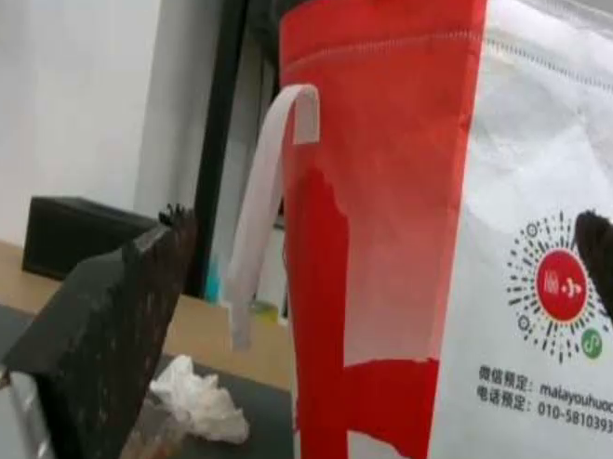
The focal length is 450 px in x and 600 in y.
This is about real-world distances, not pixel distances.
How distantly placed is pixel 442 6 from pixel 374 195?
0.231 ft

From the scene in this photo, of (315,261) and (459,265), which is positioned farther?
(315,261)

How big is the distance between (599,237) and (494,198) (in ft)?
0.269

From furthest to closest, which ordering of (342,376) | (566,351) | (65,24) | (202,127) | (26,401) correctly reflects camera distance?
(202,127)
(65,24)
(342,376)
(566,351)
(26,401)

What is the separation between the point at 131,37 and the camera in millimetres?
889

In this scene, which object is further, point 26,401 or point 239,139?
point 239,139

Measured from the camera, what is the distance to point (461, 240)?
0.188 metres

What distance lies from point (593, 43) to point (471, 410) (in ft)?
0.442

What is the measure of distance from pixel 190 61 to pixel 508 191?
0.937 metres

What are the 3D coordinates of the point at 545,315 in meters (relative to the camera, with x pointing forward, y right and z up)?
(0.182, 0.100, -0.027)

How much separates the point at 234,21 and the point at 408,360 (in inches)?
35.38

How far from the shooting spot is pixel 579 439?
0.581 ft

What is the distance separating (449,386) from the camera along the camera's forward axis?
0.185 meters

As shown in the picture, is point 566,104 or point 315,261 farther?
point 315,261

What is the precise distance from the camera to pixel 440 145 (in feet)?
0.633

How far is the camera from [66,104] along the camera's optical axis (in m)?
0.913

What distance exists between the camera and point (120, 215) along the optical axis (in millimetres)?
832

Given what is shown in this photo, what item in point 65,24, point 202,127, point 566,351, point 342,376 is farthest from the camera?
point 202,127

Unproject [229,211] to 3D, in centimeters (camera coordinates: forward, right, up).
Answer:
(129.1, -21.1, 3.8)

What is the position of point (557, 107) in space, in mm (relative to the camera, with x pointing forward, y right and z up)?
(189, 111, 40)

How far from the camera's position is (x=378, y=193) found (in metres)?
0.210

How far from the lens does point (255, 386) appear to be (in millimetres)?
574

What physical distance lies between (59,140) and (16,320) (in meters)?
0.395
